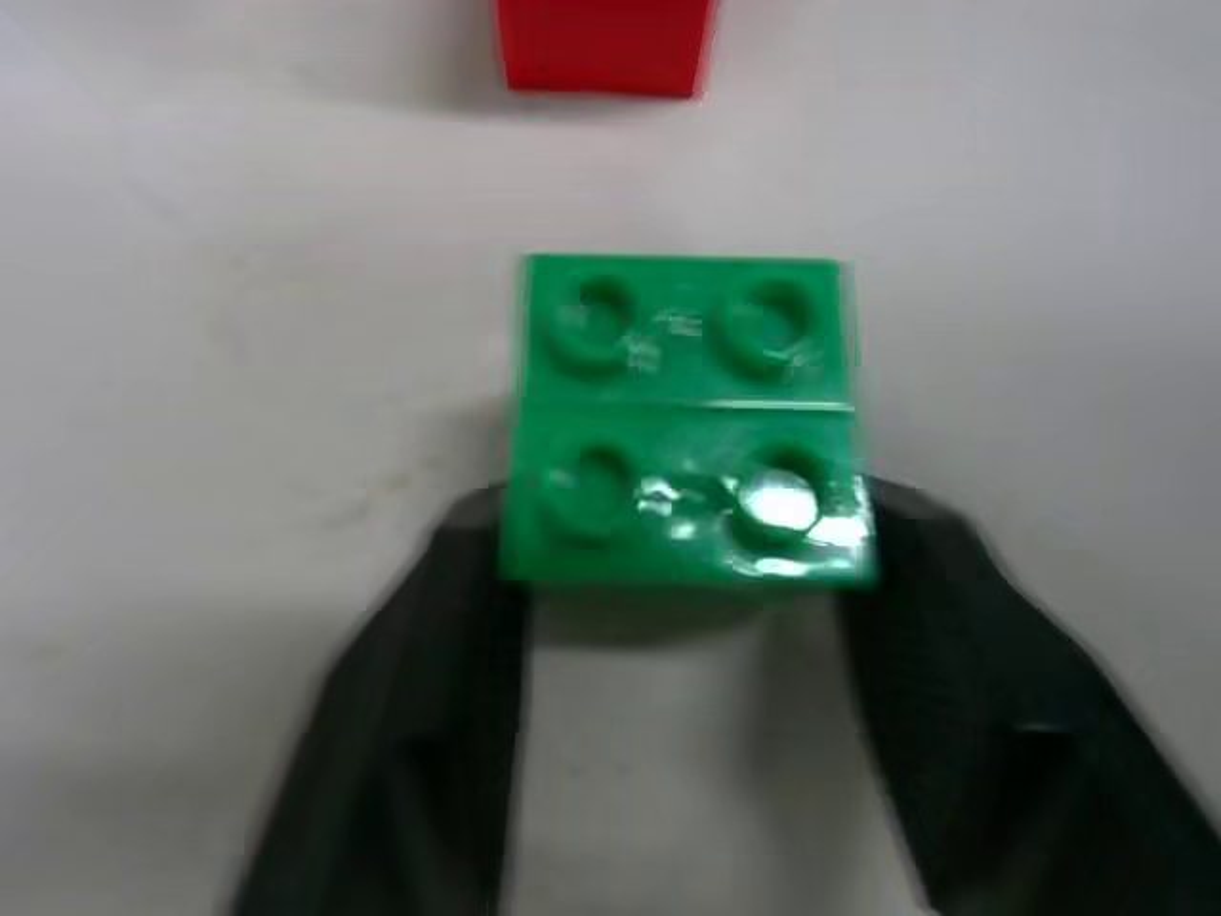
how wide the green cube at (685, 422) is?
a: 23mm
b: 15mm
c: 35mm
=> c: 35mm
Could you estimate how far the green cube at (685, 422) is from the camera?
a: 361mm
b: 166mm
c: 76mm
=> c: 76mm
What's the z-distance of the red cube at (605, 42) from the camera?
a: 101mm
b: 160mm
=> a: 101mm
